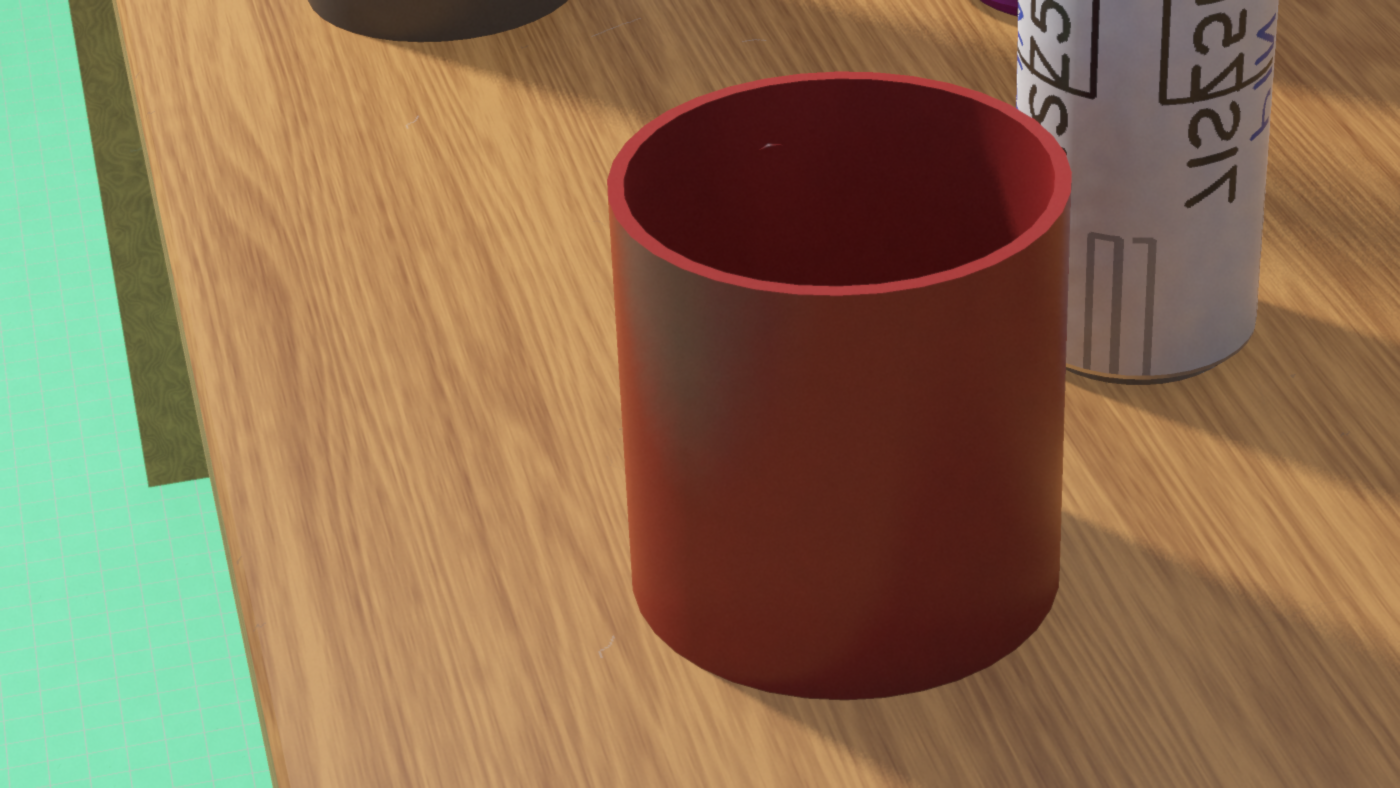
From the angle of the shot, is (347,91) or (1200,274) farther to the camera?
(347,91)

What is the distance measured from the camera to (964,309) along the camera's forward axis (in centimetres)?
53.0

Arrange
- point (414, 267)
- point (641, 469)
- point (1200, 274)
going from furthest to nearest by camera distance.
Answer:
1. point (414, 267)
2. point (1200, 274)
3. point (641, 469)

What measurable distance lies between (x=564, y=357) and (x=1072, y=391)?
112 millimetres

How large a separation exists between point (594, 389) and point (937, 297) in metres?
0.153

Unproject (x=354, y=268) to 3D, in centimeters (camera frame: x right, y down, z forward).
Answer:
(-8.0, -2.9, 71.3)

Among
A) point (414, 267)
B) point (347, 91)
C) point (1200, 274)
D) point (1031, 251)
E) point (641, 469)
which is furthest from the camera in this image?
point (347, 91)

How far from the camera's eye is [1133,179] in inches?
24.65

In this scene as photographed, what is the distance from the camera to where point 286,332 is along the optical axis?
0.690m

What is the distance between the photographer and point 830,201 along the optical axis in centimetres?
60.6

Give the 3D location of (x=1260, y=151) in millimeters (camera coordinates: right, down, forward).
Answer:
(117, -50, 637)

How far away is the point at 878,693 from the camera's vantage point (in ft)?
1.869

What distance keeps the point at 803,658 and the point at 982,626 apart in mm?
34

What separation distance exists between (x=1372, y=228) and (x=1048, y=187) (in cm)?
17.1

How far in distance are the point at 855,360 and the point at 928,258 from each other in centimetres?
8.2

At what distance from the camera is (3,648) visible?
65.99 inches

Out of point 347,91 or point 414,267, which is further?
point 347,91

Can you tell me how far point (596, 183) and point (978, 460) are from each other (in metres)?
0.217

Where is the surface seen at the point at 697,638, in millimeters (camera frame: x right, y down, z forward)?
(0, 46, 577)

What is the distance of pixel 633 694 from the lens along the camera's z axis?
57.4 cm

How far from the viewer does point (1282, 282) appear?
2.267 feet

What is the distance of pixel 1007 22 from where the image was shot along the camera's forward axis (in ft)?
2.653

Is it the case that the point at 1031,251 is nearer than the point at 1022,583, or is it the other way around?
the point at 1031,251
